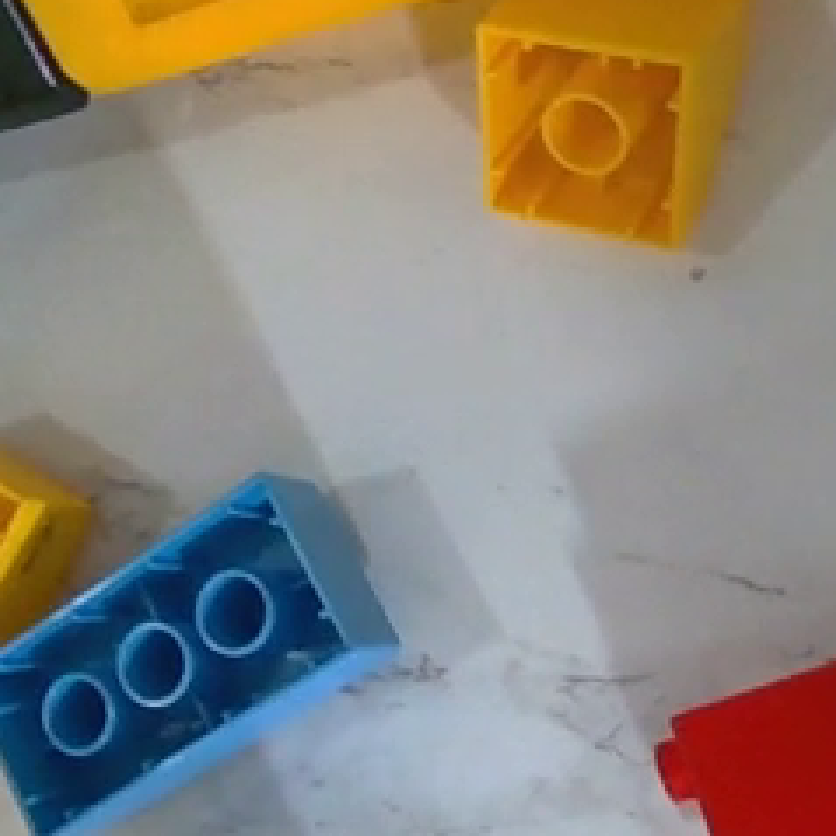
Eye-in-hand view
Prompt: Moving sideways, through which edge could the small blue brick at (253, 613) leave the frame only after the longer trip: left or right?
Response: right

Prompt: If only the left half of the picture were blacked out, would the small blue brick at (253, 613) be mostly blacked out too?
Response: yes

